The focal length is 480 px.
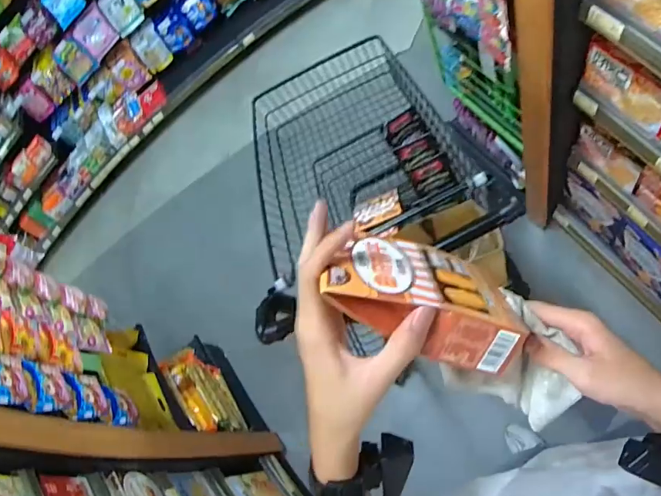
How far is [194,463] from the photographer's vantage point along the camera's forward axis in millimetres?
1263

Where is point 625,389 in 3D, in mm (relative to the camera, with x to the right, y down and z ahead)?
(218, 119, 306)

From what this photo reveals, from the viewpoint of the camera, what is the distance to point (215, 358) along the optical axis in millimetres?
1825

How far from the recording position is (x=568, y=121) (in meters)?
0.97

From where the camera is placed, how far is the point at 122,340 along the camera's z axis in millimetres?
1345

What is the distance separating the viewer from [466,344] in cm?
32.9

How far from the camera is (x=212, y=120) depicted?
85.89 inches

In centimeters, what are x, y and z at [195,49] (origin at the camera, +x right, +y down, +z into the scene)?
(-83.0, -102.4, 243.1)

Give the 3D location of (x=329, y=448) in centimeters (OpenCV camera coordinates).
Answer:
(-1.2, 15.6, 35.4)

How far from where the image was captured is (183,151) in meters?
2.19

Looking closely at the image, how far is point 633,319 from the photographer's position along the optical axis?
1.35 m

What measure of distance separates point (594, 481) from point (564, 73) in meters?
0.78

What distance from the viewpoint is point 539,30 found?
2.388 ft
